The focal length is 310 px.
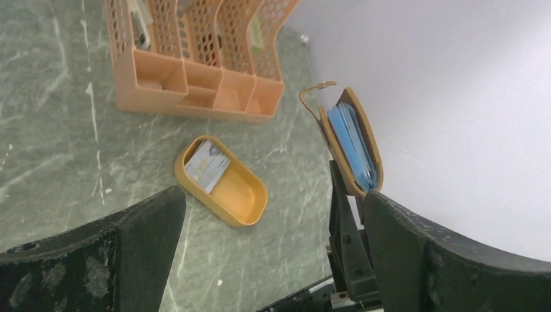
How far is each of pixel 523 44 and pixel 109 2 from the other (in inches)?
31.83

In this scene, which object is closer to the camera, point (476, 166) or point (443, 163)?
point (476, 166)

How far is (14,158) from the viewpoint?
0.412 metres

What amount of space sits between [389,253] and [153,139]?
0.512 meters

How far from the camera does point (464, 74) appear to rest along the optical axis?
2.293 ft

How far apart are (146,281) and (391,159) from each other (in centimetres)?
80.5

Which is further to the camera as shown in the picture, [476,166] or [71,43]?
[476,166]

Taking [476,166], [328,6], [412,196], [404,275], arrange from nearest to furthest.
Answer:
1. [404,275]
2. [476,166]
3. [412,196]
4. [328,6]

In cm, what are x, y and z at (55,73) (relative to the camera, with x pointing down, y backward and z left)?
(-12.4, -47.2, 33.0)

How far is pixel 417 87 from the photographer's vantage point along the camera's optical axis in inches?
30.60

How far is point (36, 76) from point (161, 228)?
1.546ft

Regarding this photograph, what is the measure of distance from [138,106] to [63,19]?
17.7cm

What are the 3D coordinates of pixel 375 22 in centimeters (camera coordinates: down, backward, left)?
(-37.4, -85.5, -27.9)

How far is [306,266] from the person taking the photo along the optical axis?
0.712 m

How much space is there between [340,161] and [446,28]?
69.9 cm

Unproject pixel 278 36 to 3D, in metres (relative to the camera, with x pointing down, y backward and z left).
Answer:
(-0.345, -0.897, -0.010)

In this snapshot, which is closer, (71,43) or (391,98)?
(71,43)

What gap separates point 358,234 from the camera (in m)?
0.261

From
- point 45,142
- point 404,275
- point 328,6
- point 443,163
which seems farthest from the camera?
point 328,6

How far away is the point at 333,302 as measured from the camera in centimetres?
24.1

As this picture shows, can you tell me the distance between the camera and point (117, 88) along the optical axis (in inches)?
20.35

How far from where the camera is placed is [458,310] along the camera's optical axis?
0.214 feet

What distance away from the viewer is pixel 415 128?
2.568 ft
